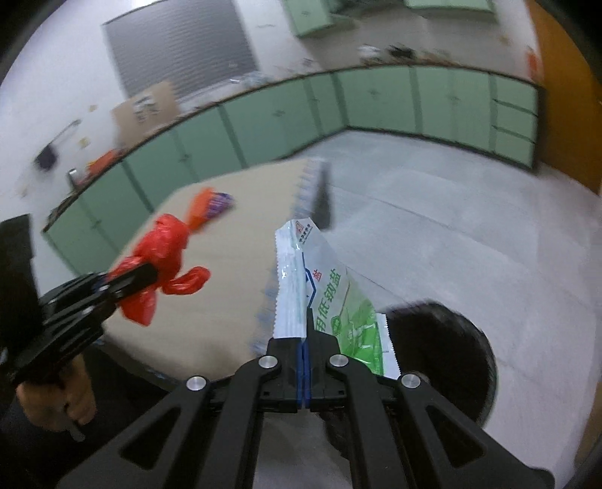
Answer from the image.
Prompt: Camera-wise, pixel 246,132 or pixel 130,182, which is closer? Tell me briefly.
Response: Pixel 130,182, it seems.

Prompt: What's the range from the camera to pixel 376,279? Tell me briefly.
Response: Somewhere near 0.89 m.

Prompt: What's the camera's distance to pixel 192,271? Tell me briefly.
Response: Maybe 0.17 m.

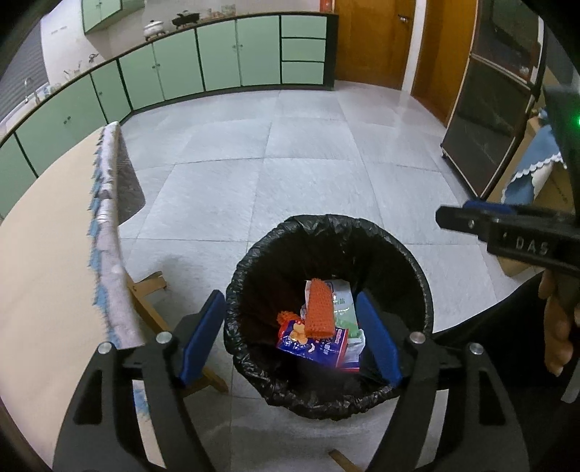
Prompt: Camera-wise, pixel 208,333 or pixel 424,169, which is closer? Tell me briefly.
Response: Pixel 208,333, it seems.

Prompt: What's the range from the camera to pixel 333,105? Tell me briefly.
Response: Somewhere near 1.50 m.

Prompt: What's the camera's distance to pixel 448,173? Tell me briefly.
Response: Maybe 1.03 m.

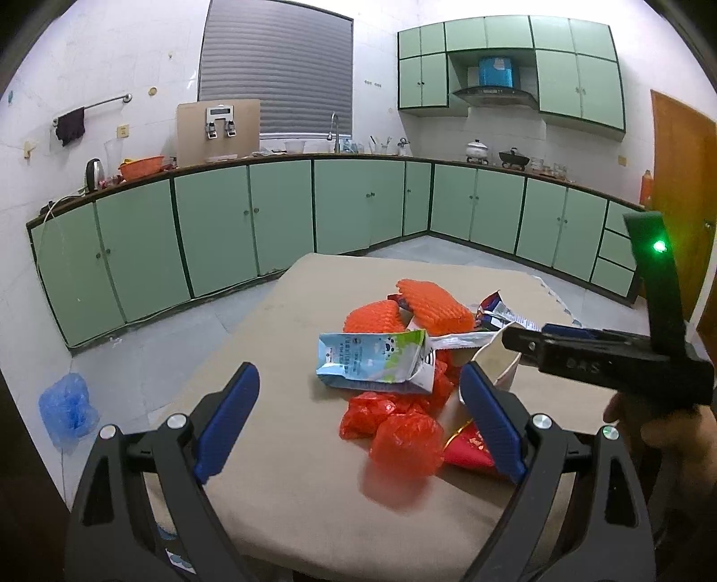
Prompt: Camera-wise, pixel 419,222 or pixel 476,323, which is closer? Tell me briefly.
Response: Pixel 476,323, it seems.

Prompt: What's the range from the camera to pixel 457,148? Tell me briefly.
Response: Somewhere near 2.65 m.

Prompt: What's the camera's distance to pixel 509,268? Tell me briefly.
Response: Maybe 2.02 m.

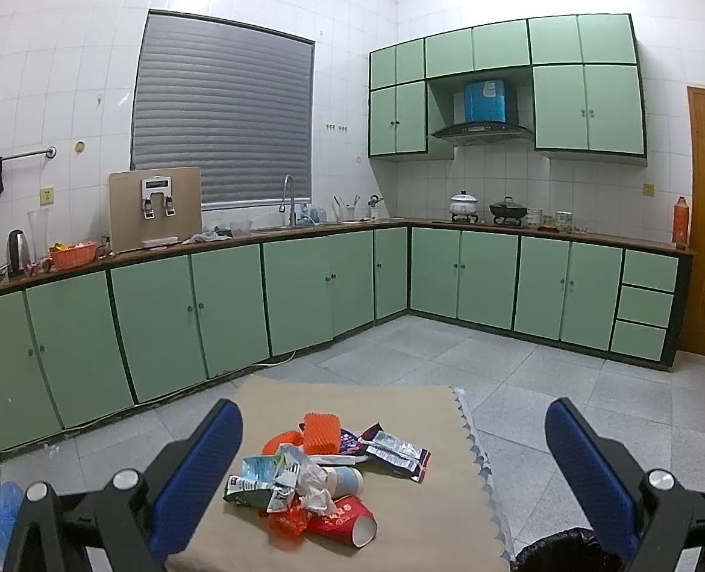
Prompt: Camera-wise, pixel 376,349 or pixel 90,175, which is closer? Tell me briefly.
Response: Pixel 90,175, it seems.

Prompt: What's the range from the camera to pixel 347,441? Tell me briefly.
Response: Somewhere near 0.66 m.

Prompt: What's the camera's distance to pixel 488,307? Tell me briefly.
Response: Maybe 2.61 m.

